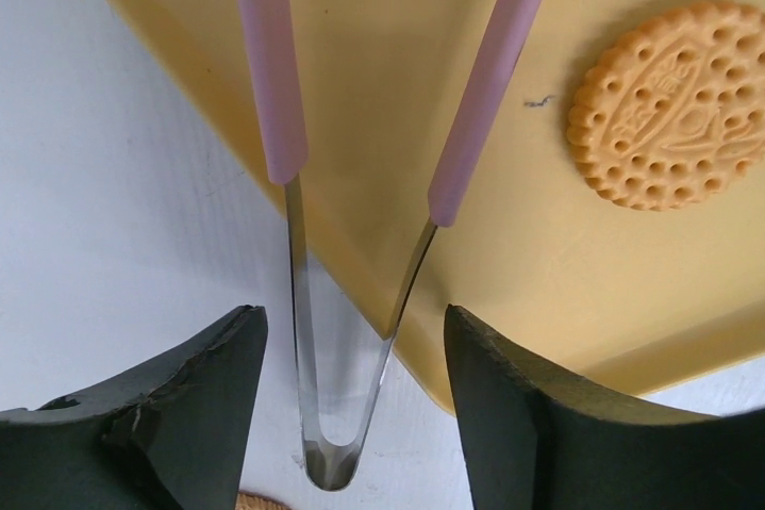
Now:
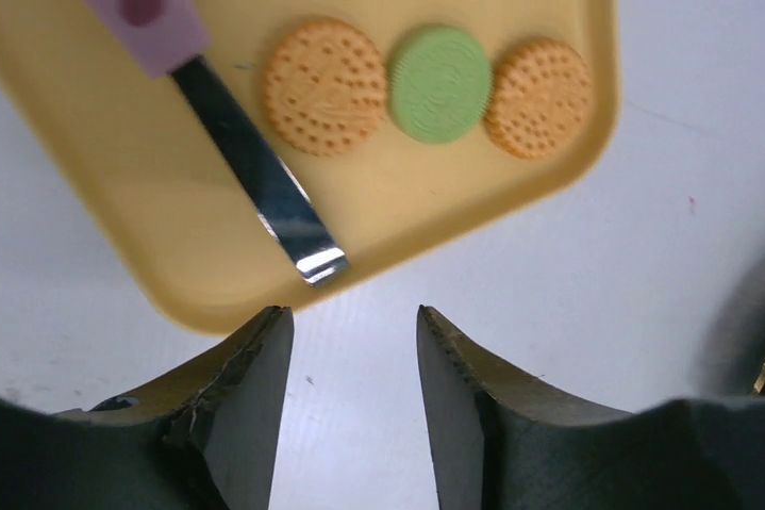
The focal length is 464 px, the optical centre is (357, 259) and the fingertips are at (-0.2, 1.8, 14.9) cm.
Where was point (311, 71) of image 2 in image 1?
[654, 95]
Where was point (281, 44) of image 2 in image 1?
[604, 66]
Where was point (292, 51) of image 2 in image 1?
[622, 73]
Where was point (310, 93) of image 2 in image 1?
[651, 127]
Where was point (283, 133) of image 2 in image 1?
[608, 192]
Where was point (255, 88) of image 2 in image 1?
[557, 133]
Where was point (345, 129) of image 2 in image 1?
[709, 167]
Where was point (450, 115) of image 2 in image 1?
out of view
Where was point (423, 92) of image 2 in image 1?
out of view
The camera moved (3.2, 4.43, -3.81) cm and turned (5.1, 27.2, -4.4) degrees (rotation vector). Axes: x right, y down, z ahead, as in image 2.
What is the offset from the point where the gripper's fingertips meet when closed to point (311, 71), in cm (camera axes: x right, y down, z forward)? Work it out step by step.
In image 1: (654, 95)
Lens distortion: small
Without the rotation = (654, 95) rotated by (-5.1, -27.2, 4.4) degrees = (406, 174)
Parallax in y = 174 − 71 = 103 px
Pixels from centre = 174 − 259 = -85 px
Depth = (focal length × move down − pixels from centre × move ahead) / parallax = (464 × 4.43 − (-85) × (-3.81)) / 103 = (2055.52 − 323.85) / 103 = 1731.67 / 103 = 16.8 cm
Right of the camera = (x − centre x) × depth / focal length = (311 − 357) × 16.8 / 464 = -1.7 cm
Down from the camera = (y − centre y) × depth / focal length = (71 − 259) × 16.8 / 464 = -6.8 cm
Offset = (right, down, depth) − fingertips = (-1.7, -6.8, 16.8) − (-0.2, 1.8, 14.9) = (-1.5, -8.6, 1.9) cm
Is that point where the fingertips would close? no
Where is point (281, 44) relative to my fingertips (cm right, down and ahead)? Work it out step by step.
In image 1: (604, 66)
Lens distortion: small
Without the rotation = (604, 66) rotated by (-5.1, -27.2, 4.4) degrees = (371, 142)
Parallax in y = 142 − 44 = 98 px
Pixels from centre = 142 − 259 = -117 px
Depth = (focal length × move down − pixels from centre × move ahead) / parallax = (464 × 4.43 − (-117) × (-3.81)) / 98 = (2055.52 − 445.77) / 98 = 1609.75 / 98 = 16.4 cm
Right of the camera = (x − centre x) × depth / focal length = (281 − 357) × 16.4 / 464 = -2.7 cm
Down from the camera = (y − centre y) × depth / focal length = (44 − 259) × 16.4 / 464 = -7.6 cm
Offset = (right, down, depth) − fingertips = (-2.7, -7.6, 16.4) − (-0.2, 1.8, 14.9) = (-2.5, -9.4, 1.5) cm
Is that point where the fingertips would close? no
